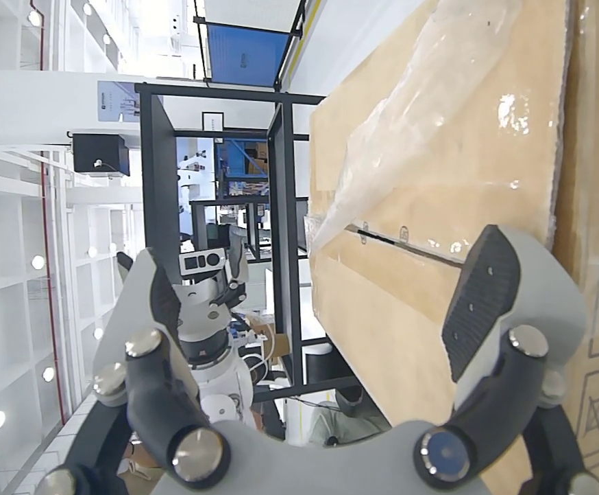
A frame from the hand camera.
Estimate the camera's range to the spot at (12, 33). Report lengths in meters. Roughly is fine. 3.45
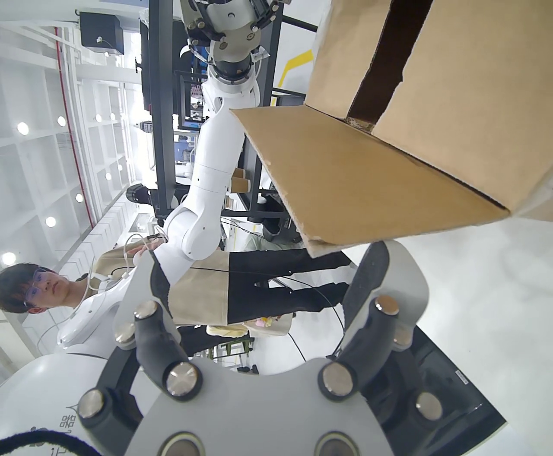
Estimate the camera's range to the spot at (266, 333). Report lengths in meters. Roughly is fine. 1.29
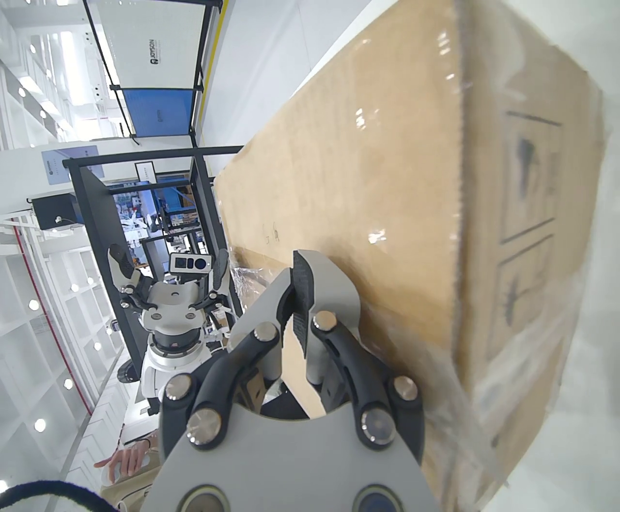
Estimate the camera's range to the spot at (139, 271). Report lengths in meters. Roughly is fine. 0.28
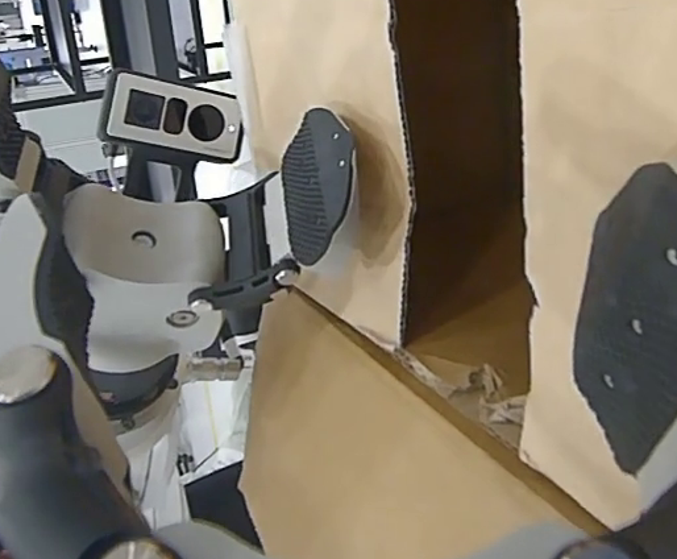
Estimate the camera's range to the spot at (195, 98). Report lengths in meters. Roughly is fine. 0.30
